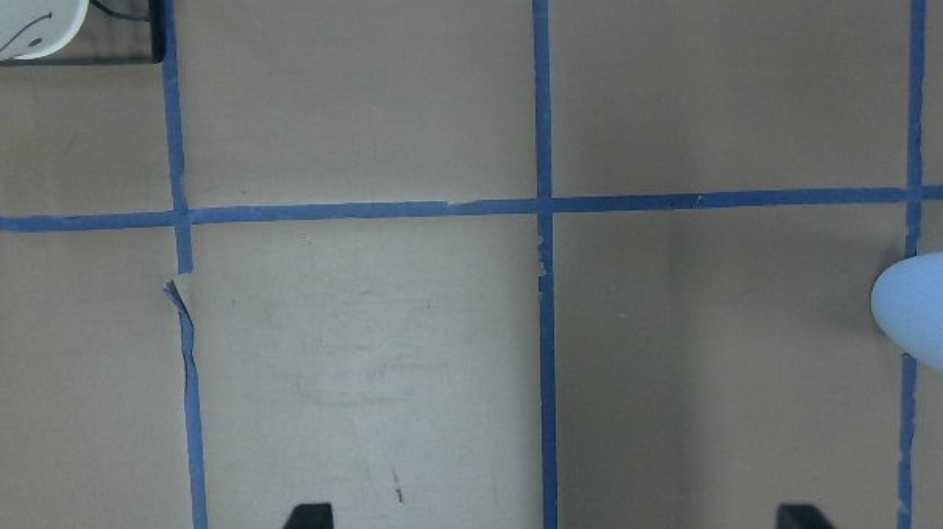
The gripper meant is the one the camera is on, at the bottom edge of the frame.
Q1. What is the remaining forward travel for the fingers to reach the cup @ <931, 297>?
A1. 237 millimeters.

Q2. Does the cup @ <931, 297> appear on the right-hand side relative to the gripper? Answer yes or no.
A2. Yes.

